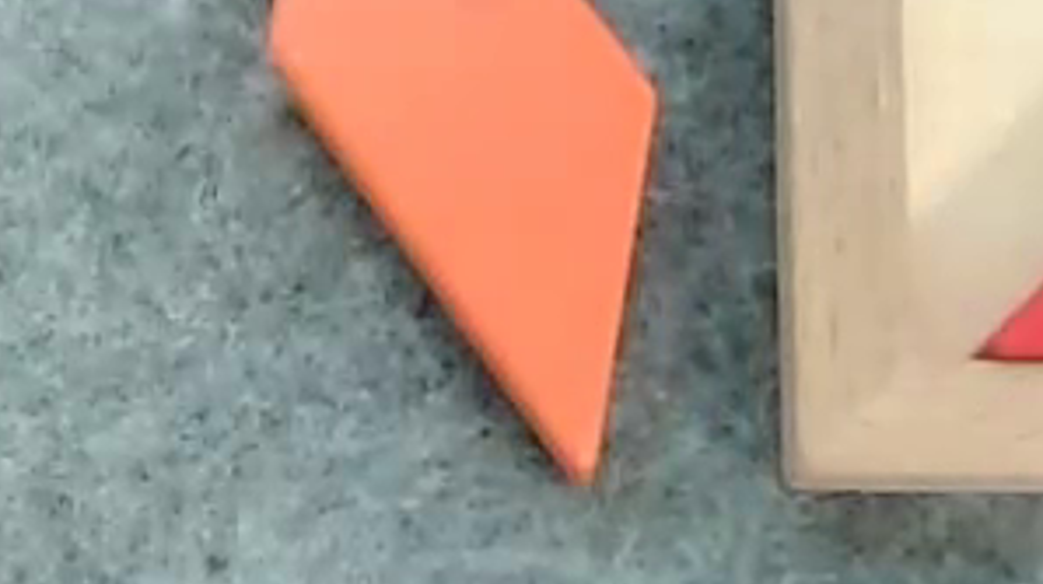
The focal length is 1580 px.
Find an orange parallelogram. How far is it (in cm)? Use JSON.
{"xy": [470, 124], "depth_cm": 13.6}
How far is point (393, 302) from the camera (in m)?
0.144
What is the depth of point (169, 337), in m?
0.147
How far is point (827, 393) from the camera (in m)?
0.128
